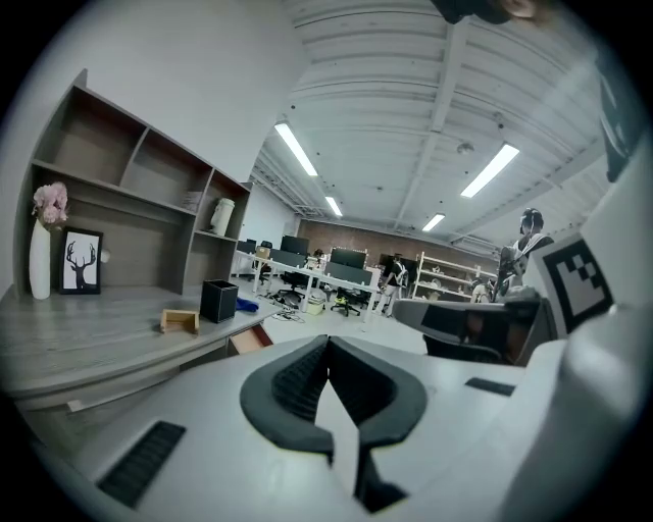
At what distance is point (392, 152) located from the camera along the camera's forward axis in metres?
2.006

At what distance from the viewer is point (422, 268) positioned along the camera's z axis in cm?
444.2

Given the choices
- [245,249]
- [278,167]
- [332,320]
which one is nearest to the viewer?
[332,320]

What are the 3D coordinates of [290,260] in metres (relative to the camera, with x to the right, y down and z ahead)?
(-0.657, 0.001, 2.883)

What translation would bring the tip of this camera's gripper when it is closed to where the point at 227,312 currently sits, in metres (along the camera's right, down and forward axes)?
(-0.332, 0.120, 0.337)

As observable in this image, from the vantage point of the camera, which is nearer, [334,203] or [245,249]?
[245,249]

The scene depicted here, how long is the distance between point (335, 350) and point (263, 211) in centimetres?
481.9

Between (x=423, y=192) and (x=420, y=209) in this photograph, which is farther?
(x=420, y=209)

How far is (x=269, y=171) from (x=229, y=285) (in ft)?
12.604

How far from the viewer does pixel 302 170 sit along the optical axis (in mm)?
3119

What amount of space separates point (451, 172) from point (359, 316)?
3242 millimetres

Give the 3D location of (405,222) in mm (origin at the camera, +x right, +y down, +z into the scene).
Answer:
(2482, -1162, 4351)

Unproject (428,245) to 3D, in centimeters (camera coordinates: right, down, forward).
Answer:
(344.3, -51.0, 457.1)

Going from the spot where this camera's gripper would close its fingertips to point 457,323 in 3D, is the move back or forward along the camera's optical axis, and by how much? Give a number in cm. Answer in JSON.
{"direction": "back", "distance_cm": 2.0}

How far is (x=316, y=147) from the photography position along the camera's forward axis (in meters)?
2.320

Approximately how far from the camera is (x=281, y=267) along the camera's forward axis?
9.529 feet

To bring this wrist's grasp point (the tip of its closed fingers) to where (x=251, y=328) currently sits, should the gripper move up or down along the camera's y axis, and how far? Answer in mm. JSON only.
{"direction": "down", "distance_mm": 258}

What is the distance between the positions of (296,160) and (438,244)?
4.936m

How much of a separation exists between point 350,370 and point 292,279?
11.276 ft

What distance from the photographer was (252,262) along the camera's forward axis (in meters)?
4.229

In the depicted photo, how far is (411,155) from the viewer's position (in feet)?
6.323

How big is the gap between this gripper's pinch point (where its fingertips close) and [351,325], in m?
2.739

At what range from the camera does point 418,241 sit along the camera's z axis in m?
4.649

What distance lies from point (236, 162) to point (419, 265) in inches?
196.66

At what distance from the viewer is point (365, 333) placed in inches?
91.75

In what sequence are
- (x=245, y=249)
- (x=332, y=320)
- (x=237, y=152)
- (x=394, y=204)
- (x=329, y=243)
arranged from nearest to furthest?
(x=237, y=152) < (x=332, y=320) < (x=245, y=249) < (x=394, y=204) < (x=329, y=243)

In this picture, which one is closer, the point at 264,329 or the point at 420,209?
the point at 264,329
